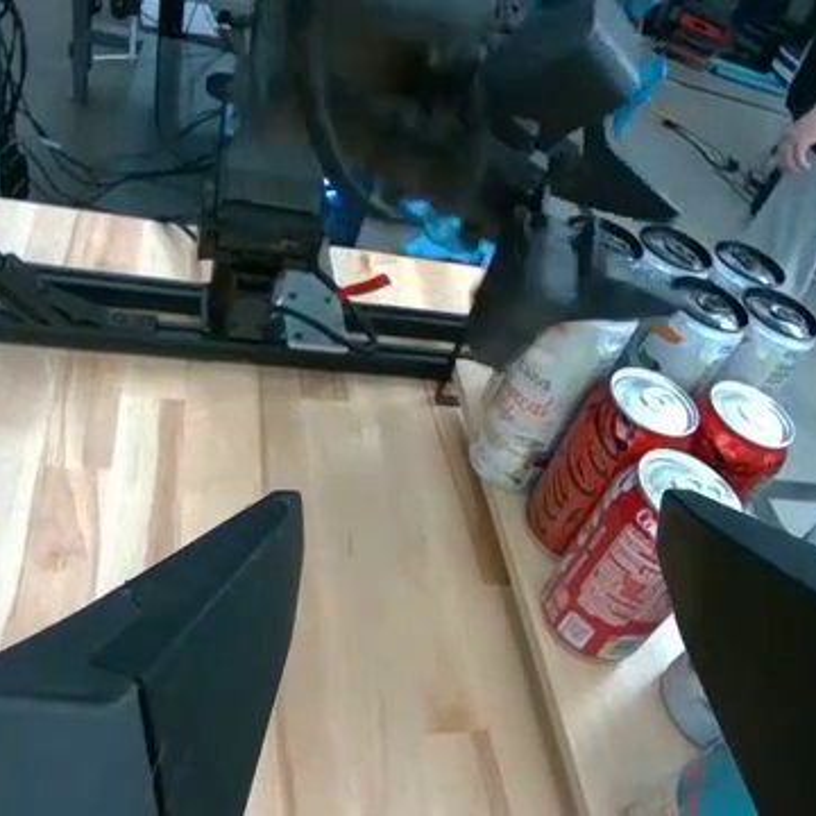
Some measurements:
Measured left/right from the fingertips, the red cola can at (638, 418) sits 104 mm to the right.
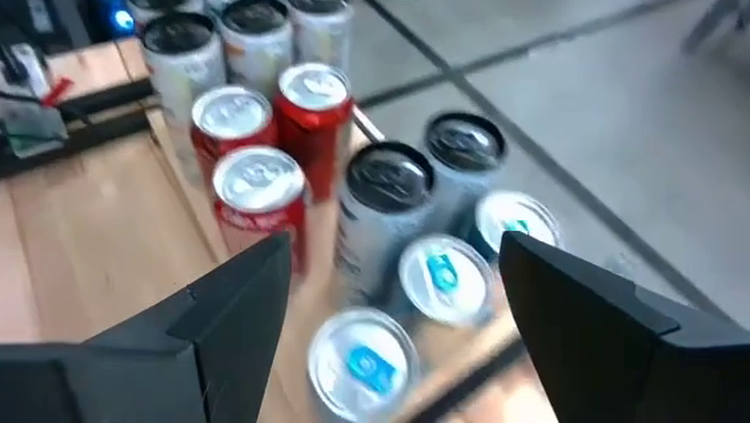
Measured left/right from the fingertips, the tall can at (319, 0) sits 50 mm to the left.
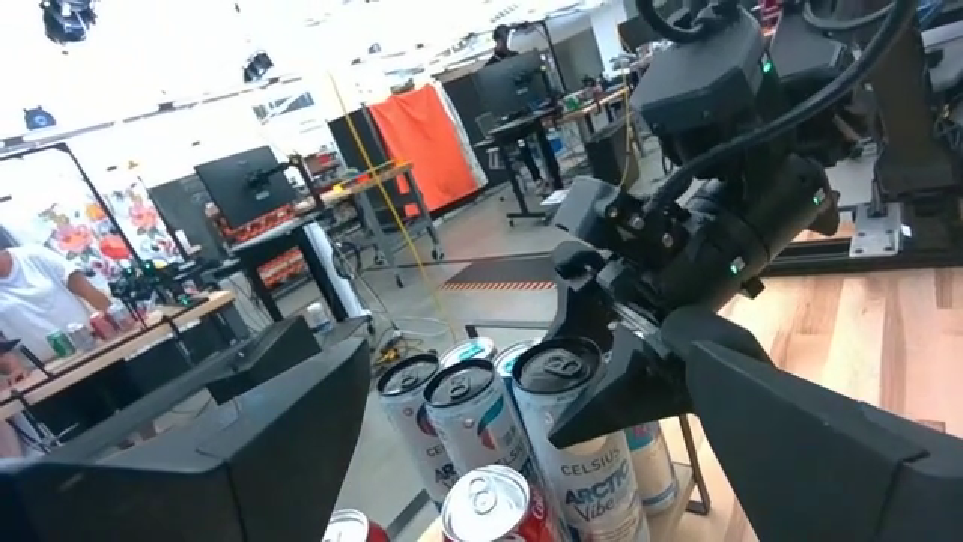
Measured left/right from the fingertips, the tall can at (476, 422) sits 17 mm to the left.
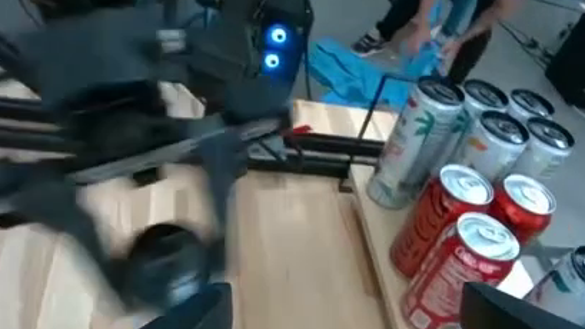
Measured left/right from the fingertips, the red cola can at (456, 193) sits 121 mm to the right.
